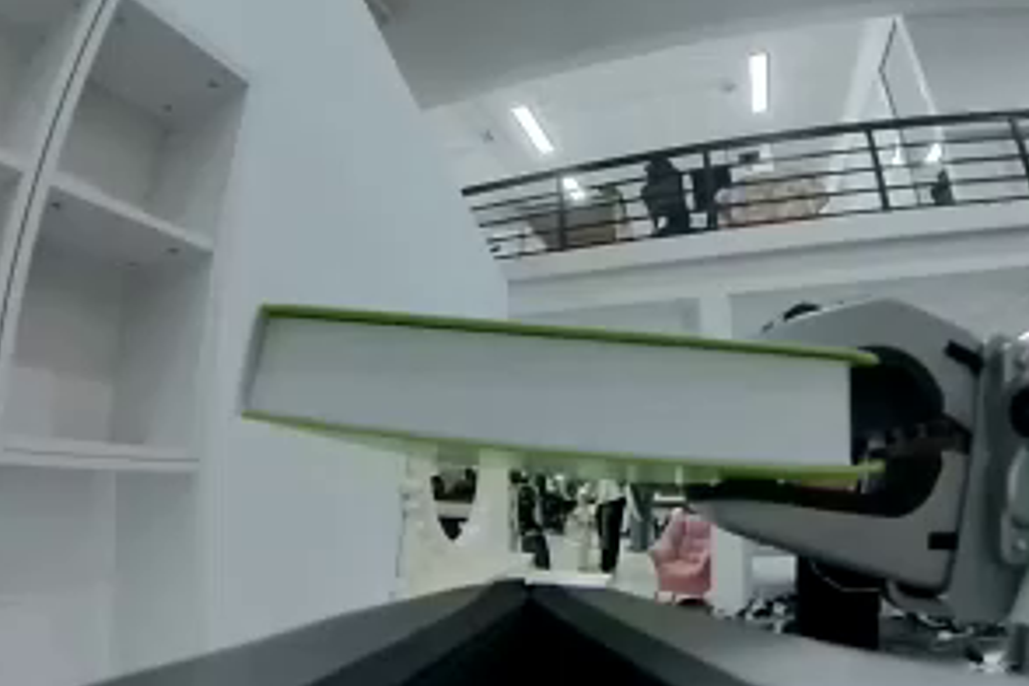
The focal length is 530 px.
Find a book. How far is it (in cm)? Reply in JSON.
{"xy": [540, 397], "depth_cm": 11.5}
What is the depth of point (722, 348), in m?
0.12
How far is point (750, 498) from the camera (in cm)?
16.7
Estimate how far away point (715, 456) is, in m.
0.11
